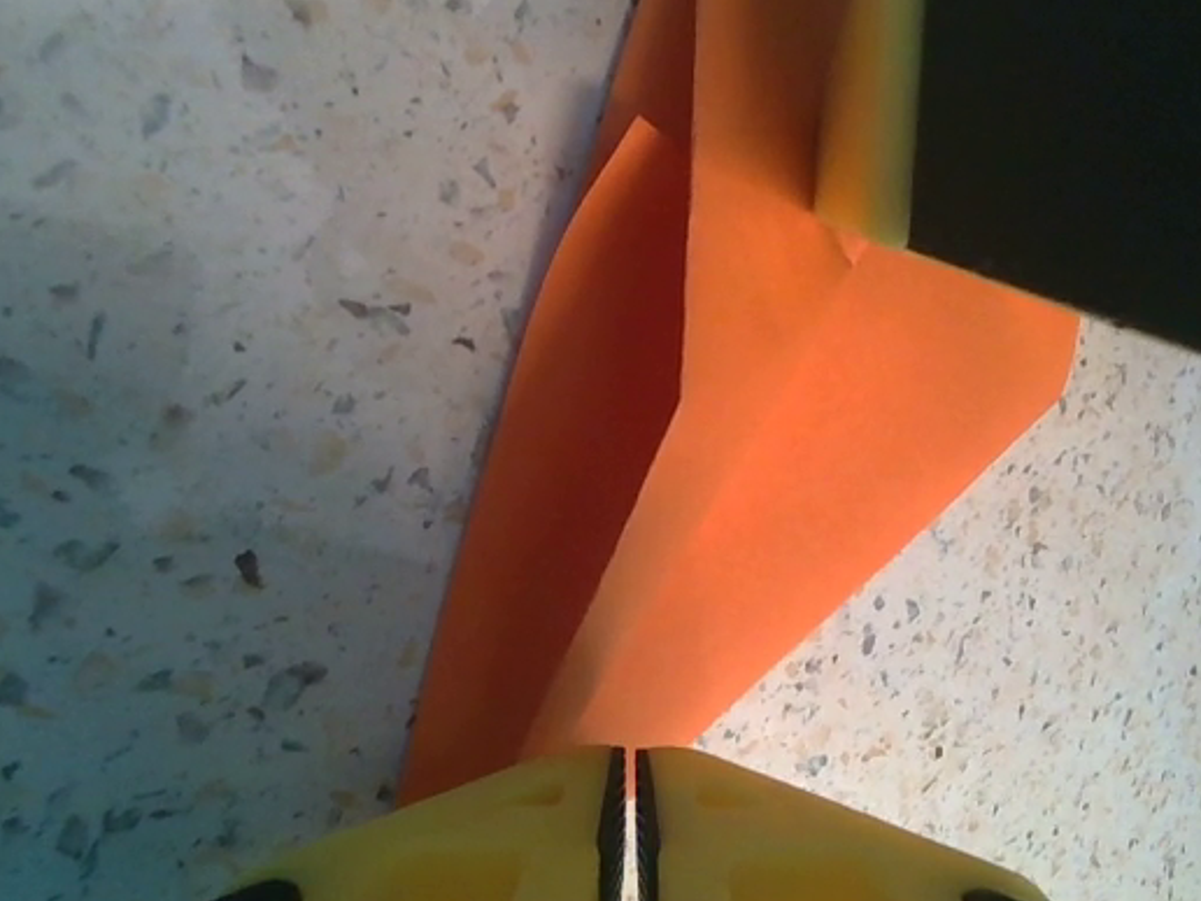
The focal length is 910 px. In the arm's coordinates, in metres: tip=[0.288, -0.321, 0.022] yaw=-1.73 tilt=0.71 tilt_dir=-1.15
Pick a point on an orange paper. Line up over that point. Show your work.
Orange paper: pixel (755, 396)
Spot straight below the gripper: (572, 748)
Gap right in the image ≈ 0.025 m
Gap up in the image ≈ 0.039 m
Image right, in the arm's axes = (cos(yaw), sin(yaw)) = (cos(-1.73), sin(-1.73)) = (-0.159, -0.987)
Image up, in the arm's axes = (-sin(yaw), cos(yaw)) = (0.987, -0.159)
Move = gap right * image right + gap up * image up = 0.025 * (-0.159, -0.987) + 0.039 * (0.987, -0.159) = (0.035, -0.031) m
Target = tip + move = (0.288, -0.321) + (0.035, -0.031) = (0.323, -0.352) m
Distance to move = sqrt(0.035^2 + (-0.031)^2) = 0.047 m
Lined up before moving (within 0.02 m)? 0.047 >= 0.02, so no
